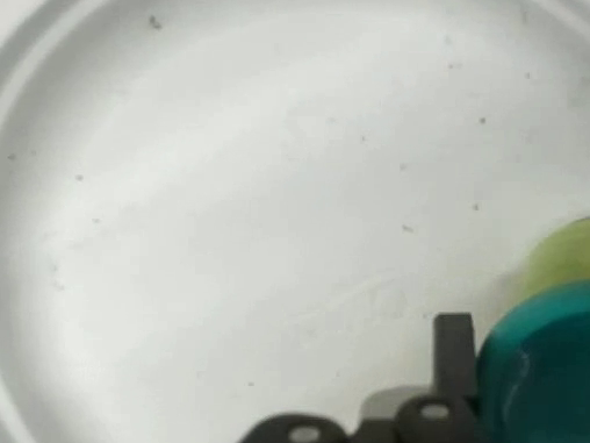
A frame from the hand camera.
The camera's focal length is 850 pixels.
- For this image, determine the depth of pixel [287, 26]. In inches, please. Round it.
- Estimated at 7 in.
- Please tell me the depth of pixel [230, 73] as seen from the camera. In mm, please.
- 198 mm, roughly.
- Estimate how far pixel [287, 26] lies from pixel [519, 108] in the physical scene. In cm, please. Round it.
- Around 5 cm.
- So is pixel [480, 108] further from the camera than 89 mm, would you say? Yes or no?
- Yes.
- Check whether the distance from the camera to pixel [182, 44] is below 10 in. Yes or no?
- Yes.
